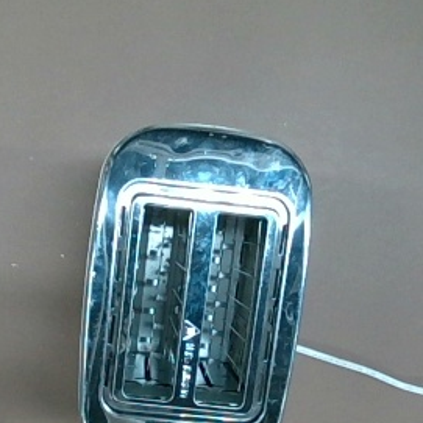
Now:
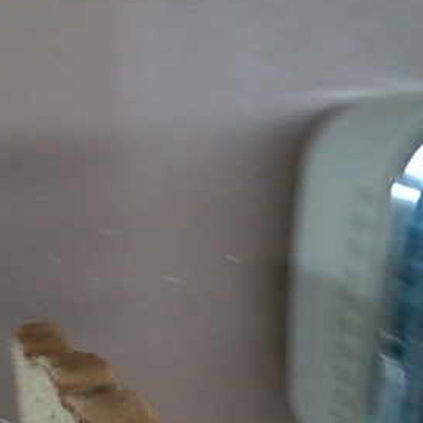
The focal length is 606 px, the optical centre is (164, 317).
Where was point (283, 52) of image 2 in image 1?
[103, 113]
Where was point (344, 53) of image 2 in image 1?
[145, 119]
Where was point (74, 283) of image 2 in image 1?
out of view
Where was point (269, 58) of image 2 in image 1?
[94, 116]
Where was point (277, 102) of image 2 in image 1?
[98, 146]
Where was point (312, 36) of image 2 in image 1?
[124, 106]
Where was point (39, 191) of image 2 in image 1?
out of view
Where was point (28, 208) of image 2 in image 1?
out of view
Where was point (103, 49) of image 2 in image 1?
out of view
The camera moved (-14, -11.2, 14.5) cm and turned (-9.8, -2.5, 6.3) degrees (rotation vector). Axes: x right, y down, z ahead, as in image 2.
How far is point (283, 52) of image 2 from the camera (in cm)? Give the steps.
Same point in image 1: (103, 113)
Lens distortion: small
Without the rotation = (103, 113) rotated by (9.8, 2.5, -6.3) degrees = (96, -2)
Shift in x = 96 − 283 = -187 px
Pixels from centre = 96 − 164 = -68 px
Depth = (focal length × move right − pixels from centre × move ahead) / shift = (606 × (-14) − (-68) × 14.5) / (-187) = (-8484 − (-986)) / (-187) = -7498 / (-187) = 40.1 cm
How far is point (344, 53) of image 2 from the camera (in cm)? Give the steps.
Same point in image 1: (145, 119)
Lens distortion: small
Without the rotation = (145, 119) rotated by (9.8, 2.5, -6.3) degrees = (142, -1)
Shift in x = 142 − 344 = -202 px
Pixels from centre = 142 − 164 = -22 px
Depth = (focal length × move right − pixels from centre × move ahead) / shift = (606 × (-14) − (-22) × 14.5) / (-202) = (-8484 − (-319)) / (-202) = -8165 / (-202) = 40.4 cm
